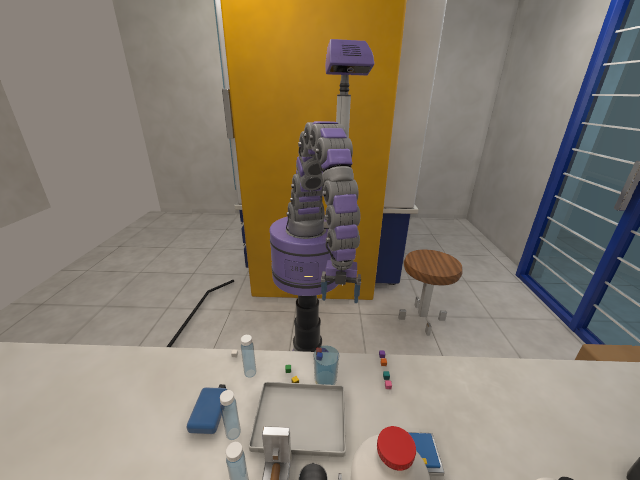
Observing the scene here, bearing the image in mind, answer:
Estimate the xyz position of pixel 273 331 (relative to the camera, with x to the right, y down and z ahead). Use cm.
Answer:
(-39.6, 77.9, 257.9)

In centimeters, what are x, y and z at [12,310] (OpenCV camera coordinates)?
(-281.9, 64.6, 277.6)

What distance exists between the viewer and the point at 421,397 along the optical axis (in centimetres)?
104.0

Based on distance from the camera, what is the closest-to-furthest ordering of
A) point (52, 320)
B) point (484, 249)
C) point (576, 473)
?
point (576, 473) < point (52, 320) < point (484, 249)

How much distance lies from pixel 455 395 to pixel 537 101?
11.924 ft

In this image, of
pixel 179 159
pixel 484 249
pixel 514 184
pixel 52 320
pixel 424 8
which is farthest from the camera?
pixel 179 159

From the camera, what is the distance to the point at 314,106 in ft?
7.286

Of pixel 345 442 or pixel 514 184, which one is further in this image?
pixel 514 184

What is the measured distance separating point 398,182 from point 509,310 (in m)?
1.632

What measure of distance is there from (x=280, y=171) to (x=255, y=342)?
140.1 centimetres

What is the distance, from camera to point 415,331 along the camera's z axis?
2.602 meters

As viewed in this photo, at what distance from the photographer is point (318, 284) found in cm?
133.0

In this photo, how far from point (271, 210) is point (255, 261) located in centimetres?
53.8

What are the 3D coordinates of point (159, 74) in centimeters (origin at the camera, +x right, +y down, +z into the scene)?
(-221.0, -227.9, 417.0)

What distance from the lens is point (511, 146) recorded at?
3.790 meters

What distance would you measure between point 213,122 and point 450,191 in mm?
3754

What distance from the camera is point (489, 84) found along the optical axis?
4.111 meters

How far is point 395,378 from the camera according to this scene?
1.108m

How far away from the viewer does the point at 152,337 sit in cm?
249.8

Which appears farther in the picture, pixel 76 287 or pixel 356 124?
pixel 76 287

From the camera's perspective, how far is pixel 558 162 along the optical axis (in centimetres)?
282.7

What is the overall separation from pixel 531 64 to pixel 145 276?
4941mm
